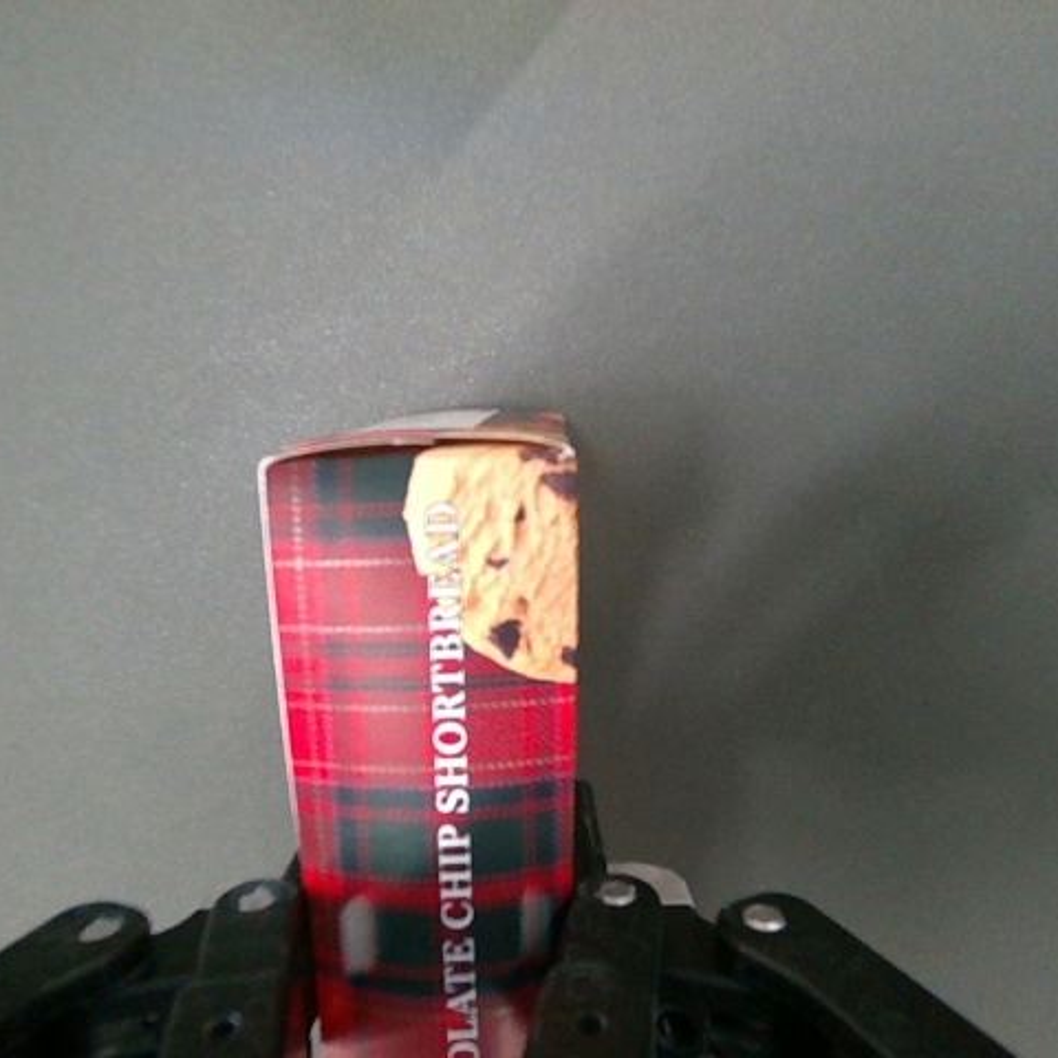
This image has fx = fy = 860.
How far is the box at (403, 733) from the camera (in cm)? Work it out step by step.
True span ~ 4.0 cm
Opposite edges: (285, 733), (574, 733)
Span in the image = 574 - 285 = 289 px
Distance = focal length * true span / span in the image = 860 * 4.0 / 289 = 11.9 cm
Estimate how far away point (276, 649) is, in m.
0.120
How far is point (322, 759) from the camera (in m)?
0.118
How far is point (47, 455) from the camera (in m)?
0.200
